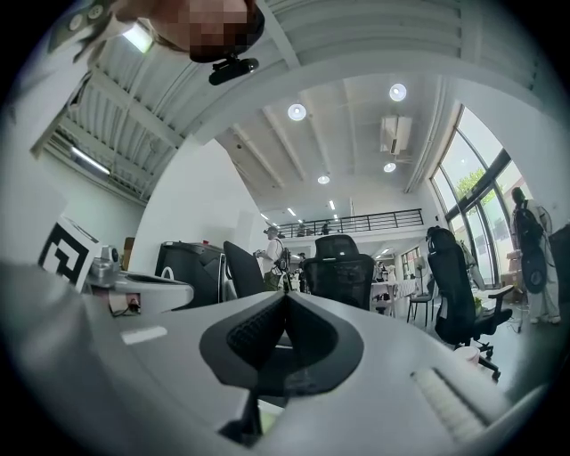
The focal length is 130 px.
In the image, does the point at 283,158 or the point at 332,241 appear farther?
the point at 283,158

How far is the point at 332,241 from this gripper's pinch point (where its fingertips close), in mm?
817

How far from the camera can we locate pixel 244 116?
111.7cm

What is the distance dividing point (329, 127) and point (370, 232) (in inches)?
173.69

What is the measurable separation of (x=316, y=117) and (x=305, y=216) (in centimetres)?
445.3

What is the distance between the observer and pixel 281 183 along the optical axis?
23.923 feet

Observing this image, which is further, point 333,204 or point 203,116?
point 333,204

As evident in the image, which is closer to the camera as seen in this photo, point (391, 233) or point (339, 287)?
point (339, 287)

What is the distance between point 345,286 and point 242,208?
3185 mm

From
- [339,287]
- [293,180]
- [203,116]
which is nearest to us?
[339,287]

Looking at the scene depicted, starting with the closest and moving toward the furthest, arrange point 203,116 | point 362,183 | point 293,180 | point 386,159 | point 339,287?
point 339,287 < point 203,116 < point 386,159 < point 362,183 < point 293,180

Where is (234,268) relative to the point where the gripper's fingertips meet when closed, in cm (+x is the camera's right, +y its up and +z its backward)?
(-18.5, -10.6, -34.9)

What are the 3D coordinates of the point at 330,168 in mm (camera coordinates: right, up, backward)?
(2057, 2663, -5950)

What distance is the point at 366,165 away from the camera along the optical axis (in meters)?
5.356

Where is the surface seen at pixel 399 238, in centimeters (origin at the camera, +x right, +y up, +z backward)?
(451.5, -54.9, -448.7)

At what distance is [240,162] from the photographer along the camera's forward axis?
6.027m

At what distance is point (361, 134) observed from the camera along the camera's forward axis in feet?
13.473

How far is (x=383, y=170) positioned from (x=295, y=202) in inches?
181.29

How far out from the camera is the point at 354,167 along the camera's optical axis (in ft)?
18.520

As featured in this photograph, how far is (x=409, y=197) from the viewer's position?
4.746 m

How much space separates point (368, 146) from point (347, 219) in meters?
3.240

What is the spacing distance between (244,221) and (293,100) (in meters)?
4.258

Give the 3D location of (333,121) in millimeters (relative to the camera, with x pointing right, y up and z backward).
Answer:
(1612, 3627, -3896)

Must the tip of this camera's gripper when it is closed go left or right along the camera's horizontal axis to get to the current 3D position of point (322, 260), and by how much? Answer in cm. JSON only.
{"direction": "right", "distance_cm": 24.1}

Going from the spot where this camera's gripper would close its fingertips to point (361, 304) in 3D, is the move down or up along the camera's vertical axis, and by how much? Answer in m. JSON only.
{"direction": "down", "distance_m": 0.450}

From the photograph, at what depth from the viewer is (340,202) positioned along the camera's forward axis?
6153 millimetres

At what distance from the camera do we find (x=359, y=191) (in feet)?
19.134
